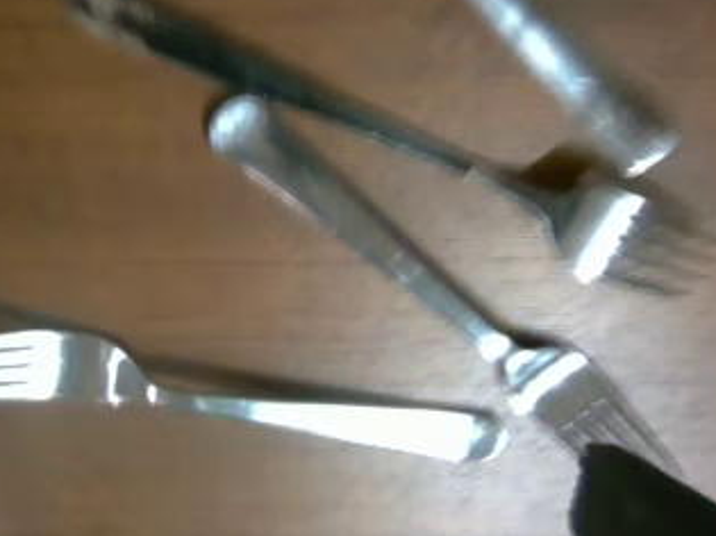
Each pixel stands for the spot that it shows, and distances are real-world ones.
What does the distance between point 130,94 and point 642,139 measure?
14.9 cm

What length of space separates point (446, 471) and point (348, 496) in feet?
0.117

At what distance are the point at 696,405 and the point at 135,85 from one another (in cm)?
21.6

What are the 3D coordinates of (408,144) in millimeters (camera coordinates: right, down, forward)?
(14, -36, 216)

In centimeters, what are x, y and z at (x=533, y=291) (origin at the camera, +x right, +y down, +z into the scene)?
(5.4, 0.7, 24.4)

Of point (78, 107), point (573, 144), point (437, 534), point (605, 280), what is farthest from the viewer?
point (437, 534)

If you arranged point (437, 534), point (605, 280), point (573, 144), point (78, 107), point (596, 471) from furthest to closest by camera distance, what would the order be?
point (437, 534) → point (605, 280) → point (573, 144) → point (78, 107) → point (596, 471)

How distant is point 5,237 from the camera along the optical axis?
0.211 m

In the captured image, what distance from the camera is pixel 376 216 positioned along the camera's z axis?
0.738 feet

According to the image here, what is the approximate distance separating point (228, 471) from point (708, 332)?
0.548ft

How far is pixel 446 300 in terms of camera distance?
0.792 ft

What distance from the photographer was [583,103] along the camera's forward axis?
21.8 cm

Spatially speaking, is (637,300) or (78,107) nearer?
(78,107)

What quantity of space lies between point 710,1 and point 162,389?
199mm

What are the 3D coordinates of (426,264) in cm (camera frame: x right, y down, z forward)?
(2.0, -0.1, 23.5)

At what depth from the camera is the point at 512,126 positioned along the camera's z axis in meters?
0.218

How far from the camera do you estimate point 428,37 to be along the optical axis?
0.666 feet

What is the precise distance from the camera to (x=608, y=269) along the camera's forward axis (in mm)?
244

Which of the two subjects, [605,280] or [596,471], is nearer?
[596,471]

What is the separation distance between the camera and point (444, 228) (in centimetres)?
23.0

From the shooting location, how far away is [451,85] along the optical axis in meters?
0.210

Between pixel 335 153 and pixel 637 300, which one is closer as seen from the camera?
pixel 335 153

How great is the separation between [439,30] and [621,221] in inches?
3.29
